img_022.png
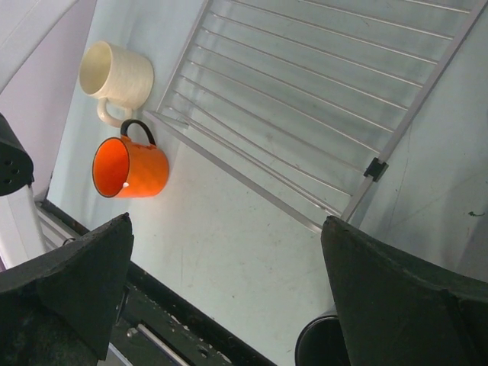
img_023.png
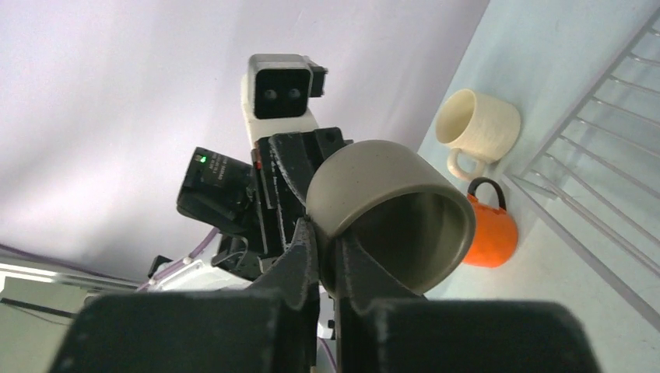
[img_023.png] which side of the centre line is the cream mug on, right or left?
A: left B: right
B
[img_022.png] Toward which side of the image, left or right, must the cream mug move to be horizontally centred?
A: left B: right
B
